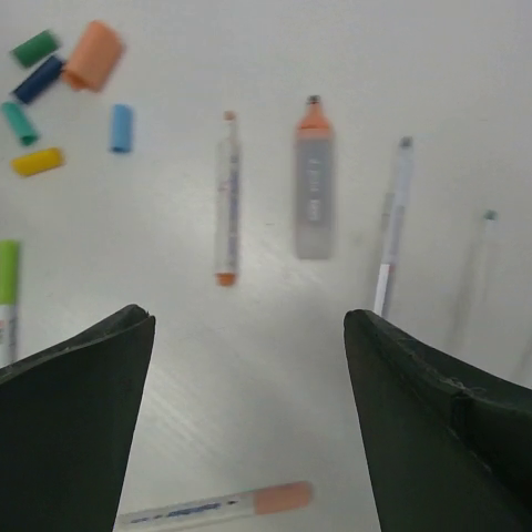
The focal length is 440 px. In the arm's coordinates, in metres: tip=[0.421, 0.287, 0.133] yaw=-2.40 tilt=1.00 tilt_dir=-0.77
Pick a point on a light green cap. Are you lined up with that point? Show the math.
Light green cap: pixel (7, 248)
Spot straight below the gripper: (266, 317)
Offset right in the image ≈ -0.167 m
Offset up in the image ≈ 0.042 m
Image right, in the arm's axes = (cos(yaw), sin(yaw)) = (cos(-2.40), sin(-2.40)) = (-0.737, -0.675)
Image up, in the arm's axes = (-sin(yaw), cos(yaw)) = (0.675, -0.737)
Move = offset right × image right + offset up × image up = -0.167 × (-0.737, -0.675) + 0.042 × (0.675, -0.737) = (0.151, 0.082) m
Target = tip + move = (0.421, 0.287) + (0.151, 0.082) = (0.572, 0.369) m
Distance to move = √(0.151² + 0.082²) = 0.172 m
Lined up (within 0.02 m)? 0.172 ≥ 0.02, so no
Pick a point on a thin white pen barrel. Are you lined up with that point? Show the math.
Thin white pen barrel: pixel (194, 514)
Spot straight below the gripper: (266, 317)
Offset right in the image ≈ -0.041 m
Offset up in the image ≈ -0.117 m
Image right, in the arm's axes = (cos(yaw), sin(yaw)) = (cos(-2.40), sin(-2.40)) = (-0.737, -0.675)
Image up, in the arm's axes = (-sin(yaw), cos(yaw)) = (0.675, -0.737)
Move = offset right × image right + offset up × image up = -0.041 × (-0.737, -0.675) + (-0.117) × (0.675, -0.737) = (-0.049, 0.114) m
Target = tip + move = (0.421, 0.287) + (-0.049, 0.114) = (0.372, 0.401) m
Distance to move = √((-0.049)² + 0.114²) = 0.124 m
Lined up (within 0.02 m)? 0.124 ≥ 0.02, so no
